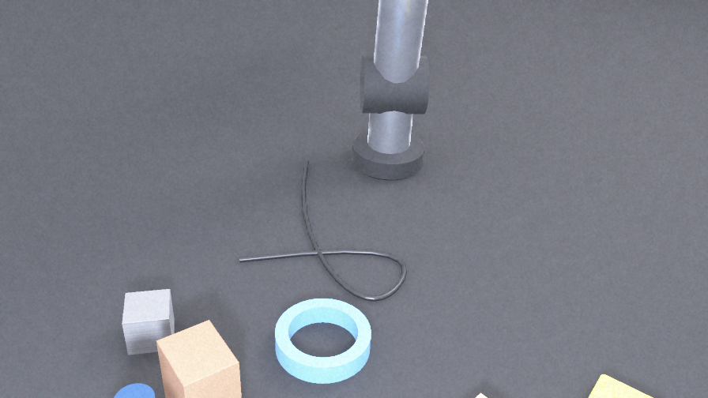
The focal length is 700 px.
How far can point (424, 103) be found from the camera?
3.297 ft

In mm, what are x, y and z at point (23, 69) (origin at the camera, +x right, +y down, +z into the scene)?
(-626, -246, 1329)

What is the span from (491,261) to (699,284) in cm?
26.3

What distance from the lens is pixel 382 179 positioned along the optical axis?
3.482ft

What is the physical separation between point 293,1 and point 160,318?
1153 mm

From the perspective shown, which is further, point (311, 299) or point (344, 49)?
point (344, 49)

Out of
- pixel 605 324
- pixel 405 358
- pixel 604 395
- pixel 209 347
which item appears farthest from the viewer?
pixel 605 324

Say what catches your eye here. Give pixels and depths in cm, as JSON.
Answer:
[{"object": "cube", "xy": [147, 320], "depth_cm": 73.1}]

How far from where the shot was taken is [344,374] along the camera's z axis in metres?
0.73

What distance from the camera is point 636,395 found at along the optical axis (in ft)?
2.32

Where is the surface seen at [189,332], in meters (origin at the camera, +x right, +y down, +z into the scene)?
(-0.153, 0.124, 0.652)

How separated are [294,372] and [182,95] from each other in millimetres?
690

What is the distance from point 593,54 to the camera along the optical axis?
59.50 inches

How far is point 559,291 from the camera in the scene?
2.851 feet

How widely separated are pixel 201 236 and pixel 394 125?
32.2 centimetres

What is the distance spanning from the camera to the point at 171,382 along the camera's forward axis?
2.090 ft

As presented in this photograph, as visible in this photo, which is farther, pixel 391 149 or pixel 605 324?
pixel 391 149

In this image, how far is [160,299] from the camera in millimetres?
758
